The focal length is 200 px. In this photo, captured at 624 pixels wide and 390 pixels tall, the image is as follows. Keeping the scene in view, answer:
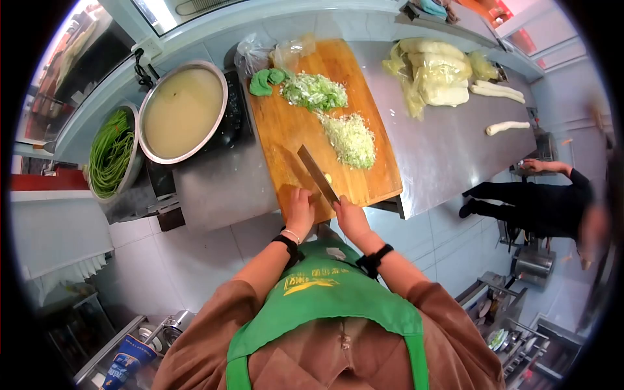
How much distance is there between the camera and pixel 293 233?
0.52 metres

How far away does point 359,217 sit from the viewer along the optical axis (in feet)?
1.62

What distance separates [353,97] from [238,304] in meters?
0.70

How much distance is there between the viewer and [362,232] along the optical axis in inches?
18.66

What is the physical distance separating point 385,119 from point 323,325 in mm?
743

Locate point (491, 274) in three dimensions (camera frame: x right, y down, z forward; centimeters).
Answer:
(222.9, 100.8, 165.4)

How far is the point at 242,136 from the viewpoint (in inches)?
24.91

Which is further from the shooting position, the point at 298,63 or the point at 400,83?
the point at 400,83

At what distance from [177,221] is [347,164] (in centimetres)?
139.1

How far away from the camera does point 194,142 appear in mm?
462

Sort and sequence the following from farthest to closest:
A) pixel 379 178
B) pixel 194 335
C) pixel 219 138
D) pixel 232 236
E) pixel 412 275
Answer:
pixel 232 236 → pixel 379 178 → pixel 219 138 → pixel 412 275 → pixel 194 335

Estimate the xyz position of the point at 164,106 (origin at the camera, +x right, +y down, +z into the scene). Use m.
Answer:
(-0.482, -0.282, 0.451)

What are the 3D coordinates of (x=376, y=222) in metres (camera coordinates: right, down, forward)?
(0.463, 0.204, 1.485)

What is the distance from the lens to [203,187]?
62.0 centimetres

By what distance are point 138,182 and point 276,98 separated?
0.61 m

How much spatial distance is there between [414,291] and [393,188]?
40.2 centimetres

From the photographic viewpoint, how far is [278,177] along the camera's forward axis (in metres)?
0.63

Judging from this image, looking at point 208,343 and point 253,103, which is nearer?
point 208,343

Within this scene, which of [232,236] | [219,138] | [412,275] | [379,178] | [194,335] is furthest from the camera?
[232,236]

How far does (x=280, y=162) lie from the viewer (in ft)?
2.06

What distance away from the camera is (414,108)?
69.7 cm

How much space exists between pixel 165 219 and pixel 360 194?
1.51 m
